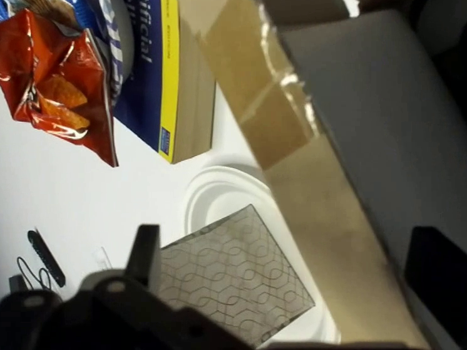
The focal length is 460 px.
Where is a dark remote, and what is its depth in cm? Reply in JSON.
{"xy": [39, 245], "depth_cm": 118.7}
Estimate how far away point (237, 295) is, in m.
0.386
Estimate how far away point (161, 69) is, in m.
0.410
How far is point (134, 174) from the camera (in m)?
0.632
